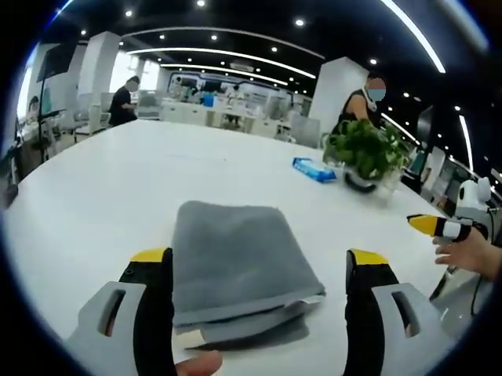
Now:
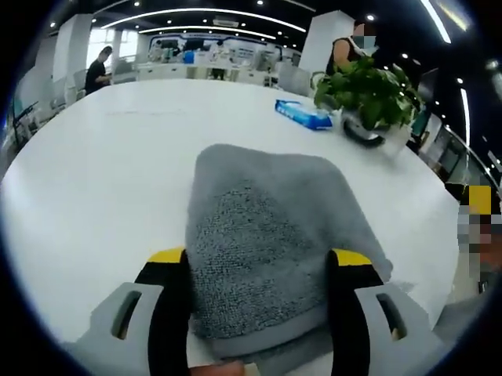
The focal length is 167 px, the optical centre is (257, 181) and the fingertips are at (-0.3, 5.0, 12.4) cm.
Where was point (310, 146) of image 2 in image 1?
[318, 195]
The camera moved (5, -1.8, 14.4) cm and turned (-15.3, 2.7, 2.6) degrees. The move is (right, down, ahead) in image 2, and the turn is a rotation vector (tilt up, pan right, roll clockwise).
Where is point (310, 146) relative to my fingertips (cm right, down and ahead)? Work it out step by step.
In image 1: (318, 195)
Lens distortion: small
Without the rotation = (318, 195) rotated by (15.3, -2.7, -2.6) degrees = (310, 148)
Shift in y = 148 - 146 = 2 px, too small to triangulate
Estimated depth ≈ 33.4 cm
Right of the camera ≈ 11.1 cm
Down from the camera ≈ -7.5 cm
From the fingertips = (right, down, depth) - fingertips = (11.1, -7.5, 33.4) - (-0.3, 5.0, 12.4) = (11.4, -12.5, 21.0) cm
Would closing now pinch that exact spot? no
